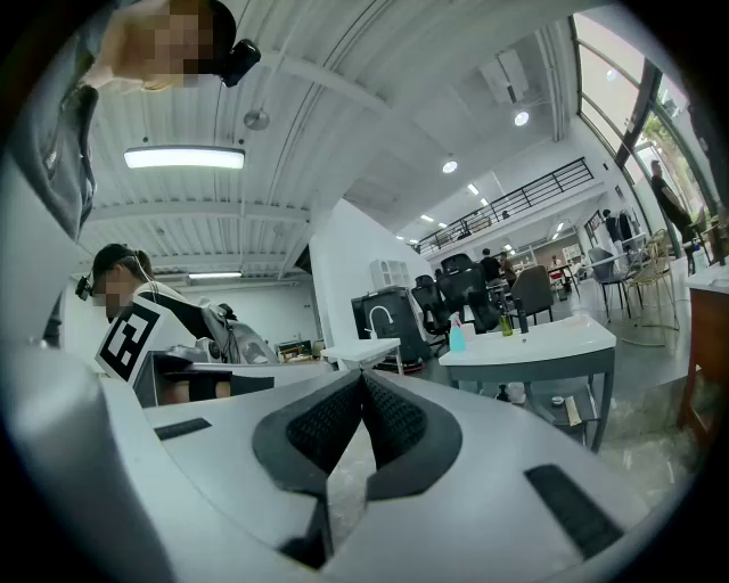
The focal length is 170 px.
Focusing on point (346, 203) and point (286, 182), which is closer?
point (286, 182)

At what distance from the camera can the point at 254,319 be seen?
13.129ft

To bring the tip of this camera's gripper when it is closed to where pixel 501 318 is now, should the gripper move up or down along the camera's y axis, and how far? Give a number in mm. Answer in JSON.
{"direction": "down", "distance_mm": 104}

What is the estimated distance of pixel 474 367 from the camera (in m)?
0.59

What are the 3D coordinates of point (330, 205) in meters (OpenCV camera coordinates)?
(-0.463, -1.117, 2.160)

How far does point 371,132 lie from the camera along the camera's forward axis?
1288 millimetres

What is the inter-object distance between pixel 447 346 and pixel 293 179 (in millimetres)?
3088

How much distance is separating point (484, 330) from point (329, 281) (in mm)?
1732

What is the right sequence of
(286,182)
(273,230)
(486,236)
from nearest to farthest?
(286,182) → (273,230) → (486,236)

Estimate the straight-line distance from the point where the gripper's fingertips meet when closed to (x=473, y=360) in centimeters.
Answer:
68.8

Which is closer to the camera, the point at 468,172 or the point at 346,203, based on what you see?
the point at 346,203

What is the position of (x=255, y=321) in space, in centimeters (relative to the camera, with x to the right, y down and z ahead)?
(-285.7, 87.3, 400.0)

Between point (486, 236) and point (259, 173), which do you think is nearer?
point (259, 173)

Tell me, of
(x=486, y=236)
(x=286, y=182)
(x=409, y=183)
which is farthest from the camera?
(x=409, y=183)

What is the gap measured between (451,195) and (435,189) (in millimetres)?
671

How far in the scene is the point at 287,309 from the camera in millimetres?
4495

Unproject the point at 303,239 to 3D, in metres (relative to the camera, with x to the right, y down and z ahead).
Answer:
(-1.100, -0.868, 2.904)

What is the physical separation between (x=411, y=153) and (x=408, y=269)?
4.00 metres

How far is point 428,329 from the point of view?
223.7 cm

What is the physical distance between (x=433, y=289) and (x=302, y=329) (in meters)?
3.78

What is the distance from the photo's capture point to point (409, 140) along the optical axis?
13.869 ft

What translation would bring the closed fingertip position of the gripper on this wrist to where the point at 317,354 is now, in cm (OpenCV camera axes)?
(-82.3, 109.6, 269.3)

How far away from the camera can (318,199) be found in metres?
2.20

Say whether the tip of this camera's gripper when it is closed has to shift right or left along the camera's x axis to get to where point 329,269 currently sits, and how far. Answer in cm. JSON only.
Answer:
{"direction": "left", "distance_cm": 43.1}

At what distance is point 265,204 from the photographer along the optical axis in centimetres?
209.2

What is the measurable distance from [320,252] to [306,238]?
972 millimetres

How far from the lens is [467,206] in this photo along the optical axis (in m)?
6.06
